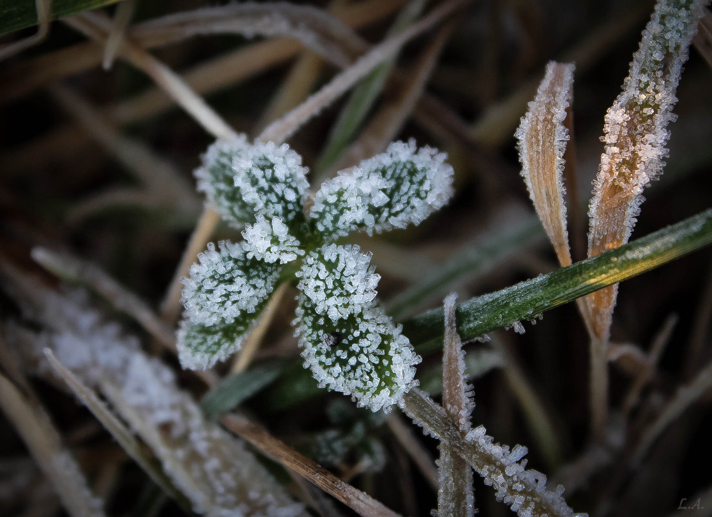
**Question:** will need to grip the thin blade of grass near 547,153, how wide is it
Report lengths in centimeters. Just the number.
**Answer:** 0.3

